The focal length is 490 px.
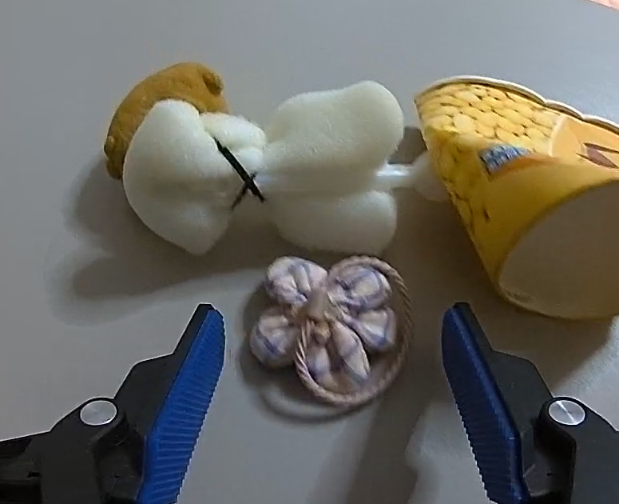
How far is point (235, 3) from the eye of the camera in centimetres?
22.4

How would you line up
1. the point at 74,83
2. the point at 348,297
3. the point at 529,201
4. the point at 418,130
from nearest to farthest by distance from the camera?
the point at 529,201 → the point at 348,297 → the point at 418,130 → the point at 74,83

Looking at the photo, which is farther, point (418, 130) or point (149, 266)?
point (418, 130)

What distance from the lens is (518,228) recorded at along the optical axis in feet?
0.35

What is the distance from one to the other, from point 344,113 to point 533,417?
0.290ft

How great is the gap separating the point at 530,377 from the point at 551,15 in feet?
0.74

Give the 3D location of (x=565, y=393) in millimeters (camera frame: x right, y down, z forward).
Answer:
(72, 42, 123)

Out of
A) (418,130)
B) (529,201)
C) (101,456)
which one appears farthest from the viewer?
(418,130)

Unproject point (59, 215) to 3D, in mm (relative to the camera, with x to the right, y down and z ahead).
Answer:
(-87, -11, 156)

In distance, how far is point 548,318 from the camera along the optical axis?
135mm

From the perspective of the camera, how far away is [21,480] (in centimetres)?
6.8

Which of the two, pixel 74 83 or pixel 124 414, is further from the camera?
pixel 74 83

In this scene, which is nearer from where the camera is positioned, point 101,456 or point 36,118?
point 101,456

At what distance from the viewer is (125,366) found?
0.13 metres

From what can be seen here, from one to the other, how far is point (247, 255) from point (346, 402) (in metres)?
0.05

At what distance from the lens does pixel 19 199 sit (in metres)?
0.16

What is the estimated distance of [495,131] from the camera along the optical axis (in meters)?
0.14

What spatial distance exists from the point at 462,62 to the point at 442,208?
0.08 metres

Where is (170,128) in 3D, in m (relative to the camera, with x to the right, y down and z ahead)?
(-0.035, -0.031, 0.118)

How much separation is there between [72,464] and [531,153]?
11.8 cm

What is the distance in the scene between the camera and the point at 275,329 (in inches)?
4.97

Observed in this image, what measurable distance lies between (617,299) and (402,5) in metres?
0.18

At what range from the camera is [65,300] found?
5.51 inches
